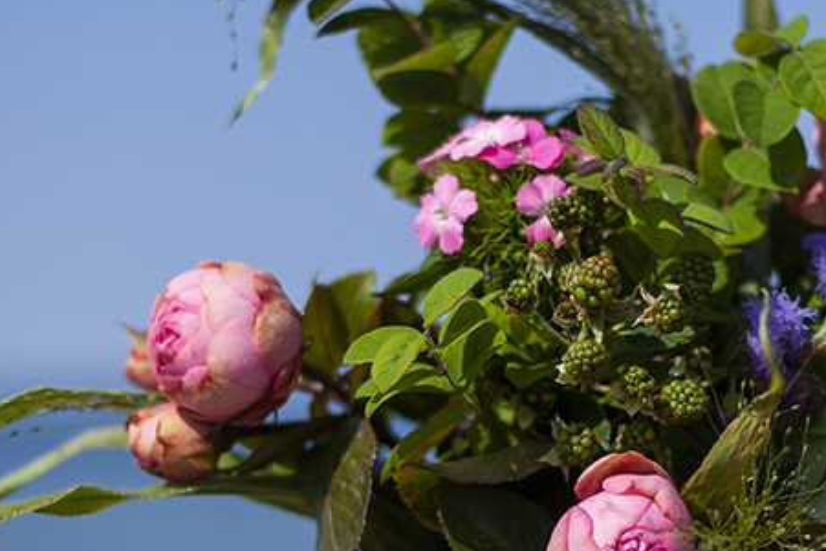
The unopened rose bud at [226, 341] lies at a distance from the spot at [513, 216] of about 0.091 m.
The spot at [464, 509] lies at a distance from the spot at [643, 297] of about 0.082 m.
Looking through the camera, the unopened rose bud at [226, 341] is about 0.494 m away.
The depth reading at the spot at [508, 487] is 0.526 m.
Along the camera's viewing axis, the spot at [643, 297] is 0.499 m out.
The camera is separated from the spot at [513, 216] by 0.509 m.
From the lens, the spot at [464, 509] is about 0.507 m away.
